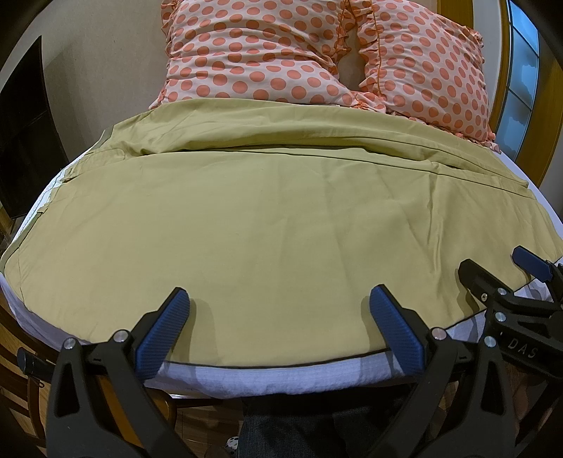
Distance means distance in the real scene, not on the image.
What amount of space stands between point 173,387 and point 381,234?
16.6cm

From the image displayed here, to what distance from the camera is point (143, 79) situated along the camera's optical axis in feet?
1.43

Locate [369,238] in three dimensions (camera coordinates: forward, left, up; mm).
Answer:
(141, -62, -5)

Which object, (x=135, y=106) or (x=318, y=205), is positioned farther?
(x=135, y=106)

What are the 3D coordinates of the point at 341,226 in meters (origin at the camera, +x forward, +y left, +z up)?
(0.149, -0.043, 0.003)

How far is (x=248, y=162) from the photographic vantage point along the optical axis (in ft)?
0.69

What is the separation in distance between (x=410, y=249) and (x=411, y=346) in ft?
0.28

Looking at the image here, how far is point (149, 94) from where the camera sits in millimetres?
475

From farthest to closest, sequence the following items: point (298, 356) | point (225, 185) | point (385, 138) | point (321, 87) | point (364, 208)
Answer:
point (321, 87)
point (385, 138)
point (225, 185)
point (364, 208)
point (298, 356)

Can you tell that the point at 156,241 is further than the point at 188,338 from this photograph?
Yes

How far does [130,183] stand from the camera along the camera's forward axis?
0.614 feet

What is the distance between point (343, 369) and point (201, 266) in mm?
100

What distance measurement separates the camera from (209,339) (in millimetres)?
97

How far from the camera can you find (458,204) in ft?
0.57

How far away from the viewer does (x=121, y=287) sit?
11.2 centimetres

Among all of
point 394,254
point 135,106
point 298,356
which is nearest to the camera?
point 298,356

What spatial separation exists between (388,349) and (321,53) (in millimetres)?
562

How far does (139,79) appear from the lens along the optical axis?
1.417ft

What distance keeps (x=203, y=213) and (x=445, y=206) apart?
0.23 metres

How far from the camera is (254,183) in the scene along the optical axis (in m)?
0.19

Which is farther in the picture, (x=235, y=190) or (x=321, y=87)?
(x=321, y=87)

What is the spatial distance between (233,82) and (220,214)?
1.075ft

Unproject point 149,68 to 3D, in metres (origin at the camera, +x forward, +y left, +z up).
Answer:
(0.415, 0.392, 0.481)
